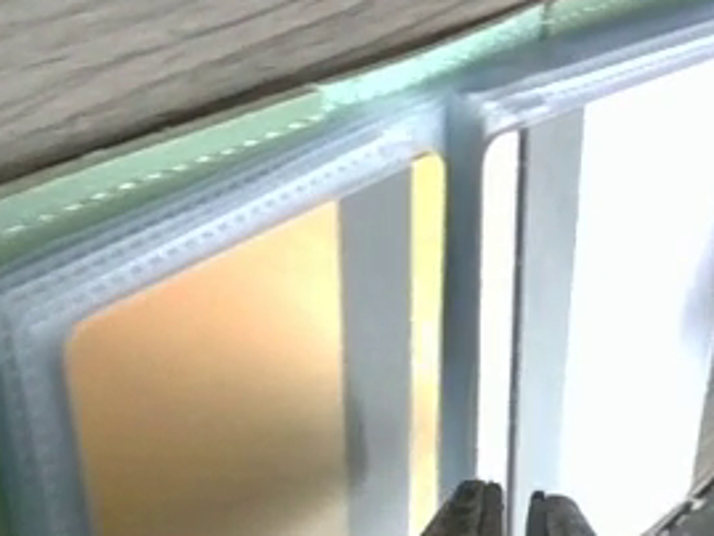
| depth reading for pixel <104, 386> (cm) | 10.8 |
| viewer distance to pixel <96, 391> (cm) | 10.8 |
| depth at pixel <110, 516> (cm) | 11.4 |
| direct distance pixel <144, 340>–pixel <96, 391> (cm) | 0.6 |
